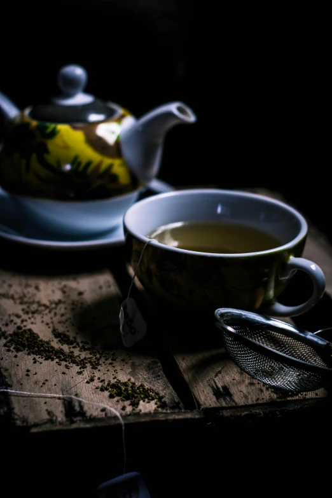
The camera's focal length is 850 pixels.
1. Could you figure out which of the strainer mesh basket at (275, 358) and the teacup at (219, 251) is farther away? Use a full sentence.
When the strainer mesh basket at (275, 358) and the teacup at (219, 251) are compared by camera distance, the farther is the teacup.
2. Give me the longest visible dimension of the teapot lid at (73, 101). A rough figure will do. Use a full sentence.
Measured end to end, the teapot lid at (73, 101) is approximately 60 mm.
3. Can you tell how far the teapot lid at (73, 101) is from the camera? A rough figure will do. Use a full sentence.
By my estimate, the teapot lid at (73, 101) is 610 mm from the camera.
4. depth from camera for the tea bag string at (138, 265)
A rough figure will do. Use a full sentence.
From the viewpoint of this photo, the tea bag string at (138, 265) is 503 mm away.
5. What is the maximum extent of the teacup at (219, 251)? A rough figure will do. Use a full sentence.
The longest measurement of the teacup at (219, 251) is around 118 mm.
